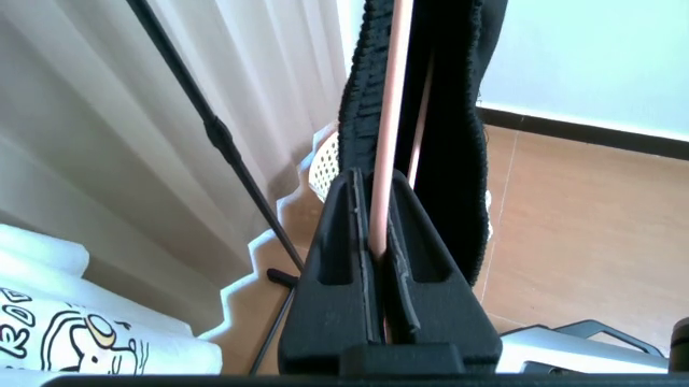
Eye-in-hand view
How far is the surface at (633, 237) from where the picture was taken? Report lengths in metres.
1.166 metres
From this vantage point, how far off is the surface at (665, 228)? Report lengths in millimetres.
1160 millimetres
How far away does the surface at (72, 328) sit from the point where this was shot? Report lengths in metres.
0.438 metres
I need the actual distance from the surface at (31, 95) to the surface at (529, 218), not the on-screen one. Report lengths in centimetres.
143.2 centimetres
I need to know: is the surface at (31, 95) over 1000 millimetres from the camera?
no
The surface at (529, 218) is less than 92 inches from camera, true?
yes
